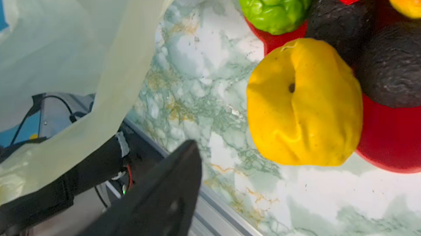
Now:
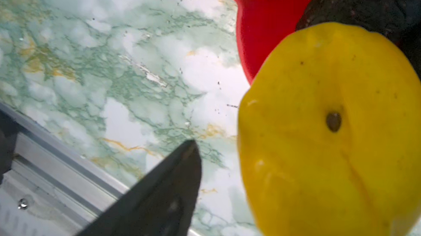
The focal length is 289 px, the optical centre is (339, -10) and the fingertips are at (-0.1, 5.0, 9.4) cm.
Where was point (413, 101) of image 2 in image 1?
[323, 68]
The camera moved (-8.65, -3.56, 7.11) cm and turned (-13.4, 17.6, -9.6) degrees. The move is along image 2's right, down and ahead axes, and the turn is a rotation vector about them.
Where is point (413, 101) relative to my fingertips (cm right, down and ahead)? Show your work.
Same point in image 1: (323, 68)
Lens distortion: small
Corrected for the turn = (323, 68) rotated by (13.4, -17.6, 9.6) degrees = (224, -10)
Parallax in x = 224 - 413 = -189 px
Pixels from centre = 224 - 339 = -115 px
Depth = (focal length * move right - pixels from centre * move ahead) / parallax = (289 * (-8.65) - (-115) * 7.11) / (-189) = (-2499.85 - (-817.65)) / (-189) = -1682.2 / (-189) = 8.9 cm
Right of the camera ≈ 2.3 cm
Down from the camera ≈ 3.2 cm
From the fingertips = (right, down, depth) - fingertips = (2.3, 3.2, 8.9) - (-0.1, 5.0, 9.4) = (2.4, -1.8, -0.5) cm
Between the fingers? no
